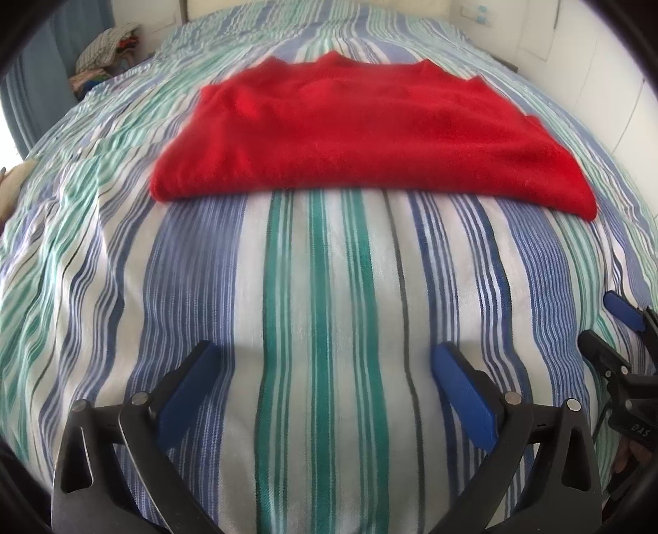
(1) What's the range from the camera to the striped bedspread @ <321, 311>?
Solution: about 9.8 centimetres
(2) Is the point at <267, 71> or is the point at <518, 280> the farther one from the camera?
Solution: the point at <267, 71>
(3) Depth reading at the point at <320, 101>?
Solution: about 16.6 centimetres
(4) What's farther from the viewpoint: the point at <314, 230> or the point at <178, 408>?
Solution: the point at <314, 230>
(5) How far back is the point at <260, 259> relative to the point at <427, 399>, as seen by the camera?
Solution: about 2.9 centimetres
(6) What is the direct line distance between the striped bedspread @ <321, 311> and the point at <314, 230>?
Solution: about 4.1 centimetres
